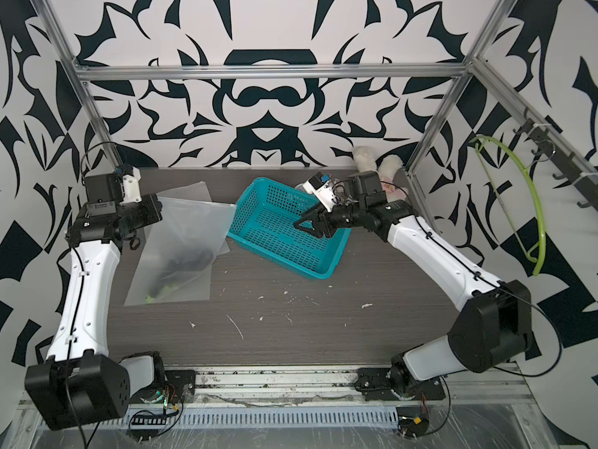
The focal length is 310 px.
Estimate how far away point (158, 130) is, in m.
1.12
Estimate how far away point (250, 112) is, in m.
1.07
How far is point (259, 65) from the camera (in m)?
0.94
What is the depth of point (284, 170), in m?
1.25
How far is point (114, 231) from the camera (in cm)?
52.7
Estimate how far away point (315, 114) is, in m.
1.09
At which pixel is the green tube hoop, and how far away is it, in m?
(485, 138), 0.847 m
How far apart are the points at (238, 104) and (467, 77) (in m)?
0.72
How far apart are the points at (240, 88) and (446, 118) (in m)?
0.71
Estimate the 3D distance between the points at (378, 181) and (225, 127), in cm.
63.6
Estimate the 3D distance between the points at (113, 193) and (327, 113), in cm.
78.9
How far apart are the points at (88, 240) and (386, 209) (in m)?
0.54
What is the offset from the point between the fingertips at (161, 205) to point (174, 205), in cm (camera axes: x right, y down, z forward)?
2.8, -0.1, 1.6
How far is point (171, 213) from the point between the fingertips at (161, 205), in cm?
4.8
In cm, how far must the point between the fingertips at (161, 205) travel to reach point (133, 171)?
11.9
